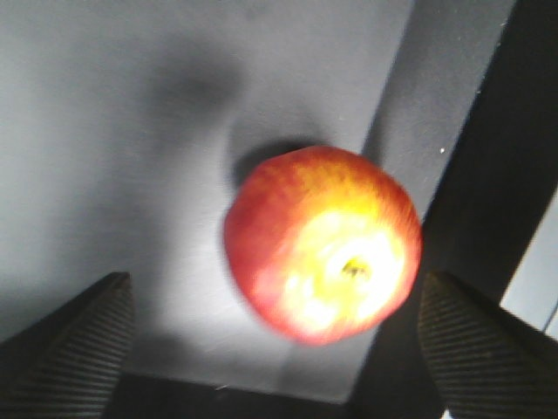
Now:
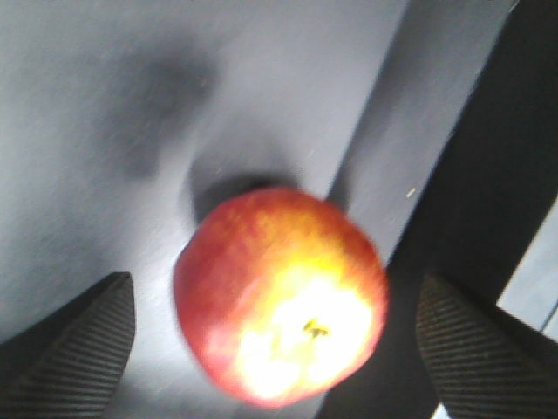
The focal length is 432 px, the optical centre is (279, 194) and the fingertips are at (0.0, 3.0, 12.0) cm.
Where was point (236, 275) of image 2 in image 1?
[278, 220]
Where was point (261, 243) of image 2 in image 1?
[299, 190]
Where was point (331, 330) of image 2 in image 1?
[369, 268]
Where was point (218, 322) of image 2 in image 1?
[264, 263]
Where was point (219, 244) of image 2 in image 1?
[261, 195]
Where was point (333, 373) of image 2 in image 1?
[373, 310]
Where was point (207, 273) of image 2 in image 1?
[252, 221]
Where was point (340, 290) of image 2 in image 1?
[375, 230]
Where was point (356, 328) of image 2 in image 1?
[391, 266]
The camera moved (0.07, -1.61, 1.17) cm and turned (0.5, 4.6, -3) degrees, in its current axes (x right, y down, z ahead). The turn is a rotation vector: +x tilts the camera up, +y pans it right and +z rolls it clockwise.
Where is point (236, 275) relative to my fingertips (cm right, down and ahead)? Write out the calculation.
In image 1: (278, 220)
Lens distortion: small
Corrected for the turn = (278, 220) rotated by (-0.5, -4.6, 3) degrees = (242, 223)
Parallax in y = 223 - 275 = -52 px
Pixels from centre = 223 - 194 = 29 px
Depth = (focal length · move down - pixels from centre · move ahead) / parallax = (432 · (-1.61) - 29 · 1.17) / (-52) = (-695.52 - 33.93) / (-52) = -729.45 / (-52) = 14.0 cm
Right of the camera = (x - centre x) · depth / focal length = (236 - 279) · 14.0 / 432 = -1.4 cm
Down from the camera = (y - centre y) · depth / focal length = (275 - 194) · 14.0 / 432 = 2.6 cm
From the fingertips = (right, down, depth) - fingertips = (-1.4, 2.6, 14.0) - (0.0, 3.0, 12.0) = (-1.4, -0.4, 2.0) cm
Is that point where the fingertips would close? no
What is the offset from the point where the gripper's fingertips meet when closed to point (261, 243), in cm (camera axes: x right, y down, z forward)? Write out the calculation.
In image 1: (299, 190)
Lens distortion: small
Corrected for the turn = (299, 190) rotated by (-0.5, -4.6, 3) degrees = (264, 194)
Parallax in y = 194 - 243 = -49 px
Pixels from centre = 194 - 194 = 0 px
Depth = (focal length · move down - pixels from centre · move ahead) / parallax = (432 · (-1.61) - 0 · 1.17) / (-49) = (-695.52 - 0) / (-49) = -695.52 / (-49) = 14.2 cm
Right of the camera = (x - centre x) · depth / focal length = (261 - 279) · 14.2 / 432 = -0.6 cm
Down from the camera = (y - centre y) · depth / focal length = (243 - 194) · 14.2 / 432 = 1.6 cm
From the fingertips = (right, down, depth) - fingertips = (-0.6, 1.6, 14.2) - (0.0, 3.0, 12.0) = (-0.6, -1.4, 2.2) cm
Is that point where the fingertips would close? no
